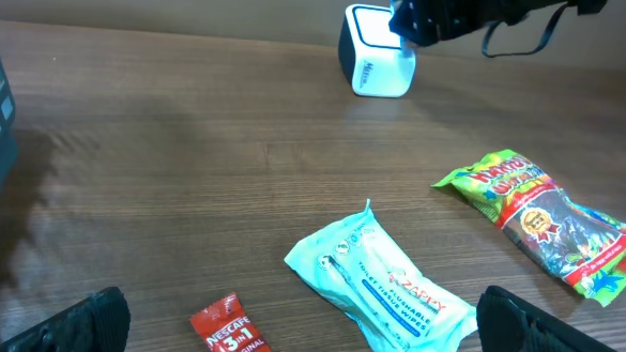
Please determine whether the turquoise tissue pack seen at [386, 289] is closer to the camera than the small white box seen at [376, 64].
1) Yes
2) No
1)
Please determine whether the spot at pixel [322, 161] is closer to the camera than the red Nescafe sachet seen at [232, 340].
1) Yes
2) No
2)
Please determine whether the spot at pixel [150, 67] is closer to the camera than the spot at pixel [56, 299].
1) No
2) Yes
1)
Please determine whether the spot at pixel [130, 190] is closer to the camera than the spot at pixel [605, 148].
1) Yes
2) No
1)
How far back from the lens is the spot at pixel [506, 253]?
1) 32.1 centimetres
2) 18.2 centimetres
1)
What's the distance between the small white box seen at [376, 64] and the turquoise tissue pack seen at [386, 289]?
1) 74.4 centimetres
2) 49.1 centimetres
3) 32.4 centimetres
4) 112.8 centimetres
3)
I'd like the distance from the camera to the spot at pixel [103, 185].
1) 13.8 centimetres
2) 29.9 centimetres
2)
